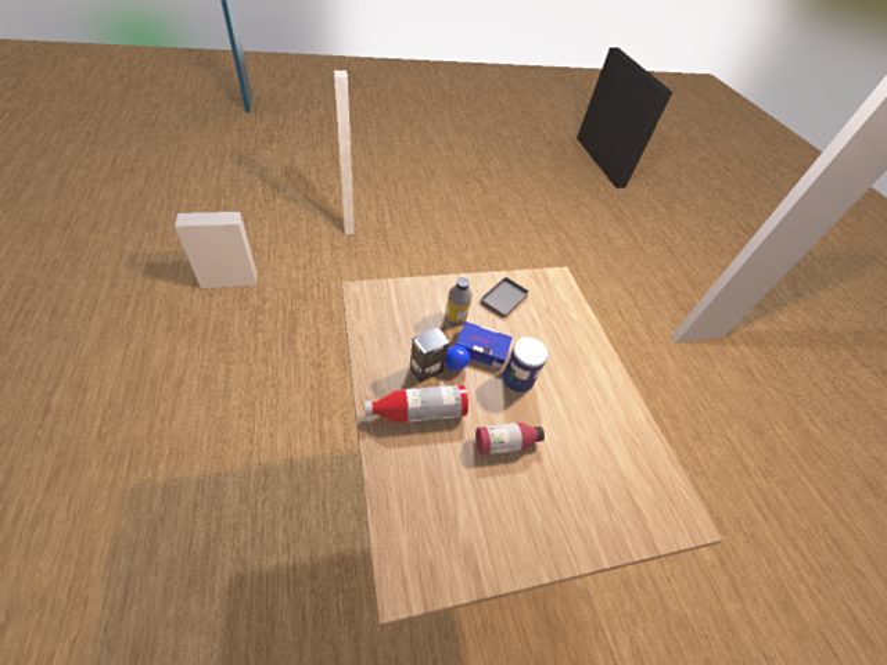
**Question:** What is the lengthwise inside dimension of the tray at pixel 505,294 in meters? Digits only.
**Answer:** 0.115

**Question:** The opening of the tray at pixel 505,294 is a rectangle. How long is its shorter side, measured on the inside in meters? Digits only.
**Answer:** 0.076

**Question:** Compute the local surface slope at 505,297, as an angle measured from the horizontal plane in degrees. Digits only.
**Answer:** 0

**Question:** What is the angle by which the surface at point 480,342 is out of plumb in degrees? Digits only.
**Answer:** 89

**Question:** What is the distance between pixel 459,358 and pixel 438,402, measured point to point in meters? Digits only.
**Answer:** 0.127

